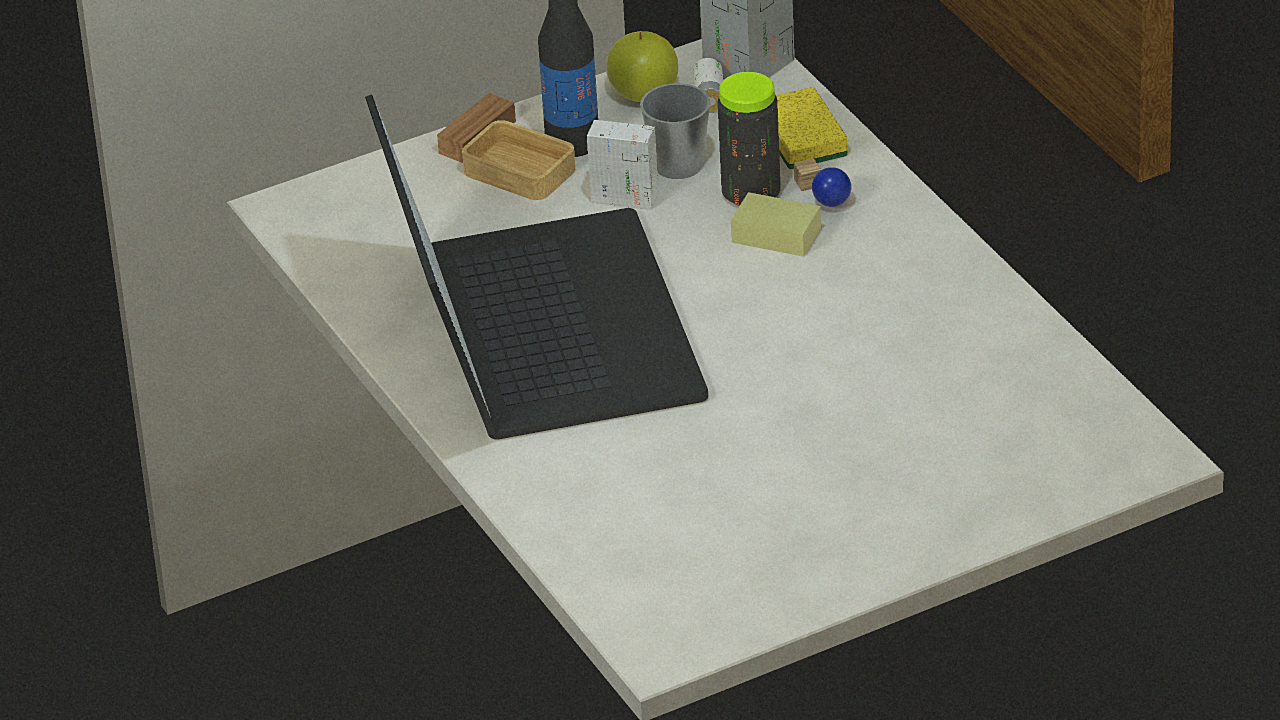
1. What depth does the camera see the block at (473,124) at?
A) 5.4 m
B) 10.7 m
A)
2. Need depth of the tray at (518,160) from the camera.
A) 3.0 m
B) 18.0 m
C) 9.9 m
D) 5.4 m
D)
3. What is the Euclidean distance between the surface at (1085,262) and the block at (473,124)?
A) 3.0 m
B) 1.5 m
B)
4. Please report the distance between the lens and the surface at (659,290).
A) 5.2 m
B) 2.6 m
A)
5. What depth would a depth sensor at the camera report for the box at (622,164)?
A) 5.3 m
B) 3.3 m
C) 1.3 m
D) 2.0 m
A)
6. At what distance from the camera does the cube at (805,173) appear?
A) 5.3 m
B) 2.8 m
A)
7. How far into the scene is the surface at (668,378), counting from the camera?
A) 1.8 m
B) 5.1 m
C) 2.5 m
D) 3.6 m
B)
